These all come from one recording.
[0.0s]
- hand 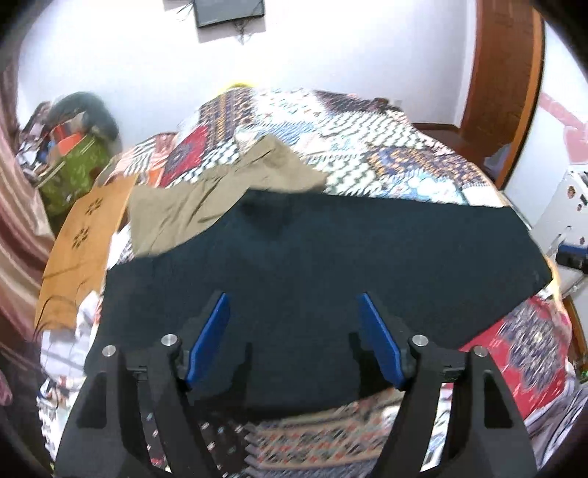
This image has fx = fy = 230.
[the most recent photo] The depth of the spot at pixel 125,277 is 236 mm.
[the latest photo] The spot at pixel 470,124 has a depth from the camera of 1495 mm.
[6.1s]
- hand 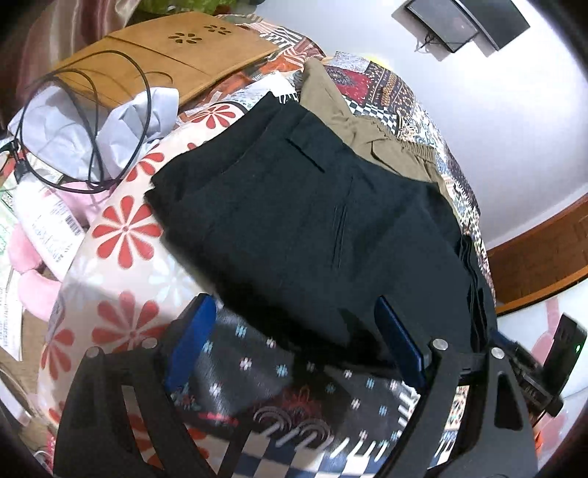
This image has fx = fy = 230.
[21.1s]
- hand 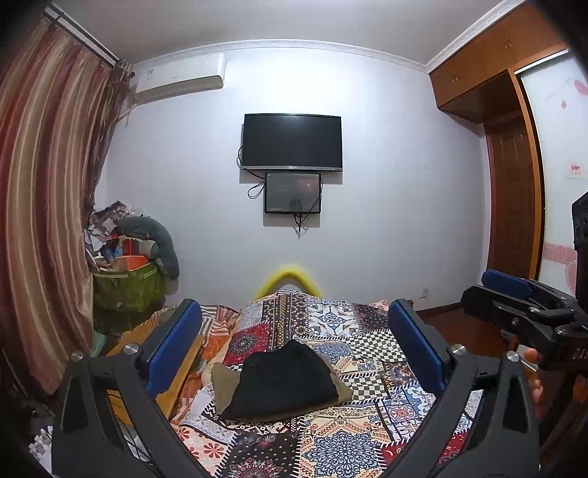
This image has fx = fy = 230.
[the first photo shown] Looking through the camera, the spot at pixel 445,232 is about 230 mm away.
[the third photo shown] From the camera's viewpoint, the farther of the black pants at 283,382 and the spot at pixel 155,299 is the spot at pixel 155,299.
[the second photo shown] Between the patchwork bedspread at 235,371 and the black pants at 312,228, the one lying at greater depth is the black pants.
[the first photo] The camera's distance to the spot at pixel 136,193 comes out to 349 mm.
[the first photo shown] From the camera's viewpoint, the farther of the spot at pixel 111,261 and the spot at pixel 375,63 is the spot at pixel 375,63.
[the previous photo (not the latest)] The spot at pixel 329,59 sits 572 mm from the camera.
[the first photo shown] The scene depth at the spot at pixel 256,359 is 157 mm.
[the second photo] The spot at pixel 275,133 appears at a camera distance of 173 mm.
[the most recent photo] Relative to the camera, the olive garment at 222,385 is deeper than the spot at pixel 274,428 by 100 mm.
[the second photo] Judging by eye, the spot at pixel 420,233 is 205 mm from the camera.
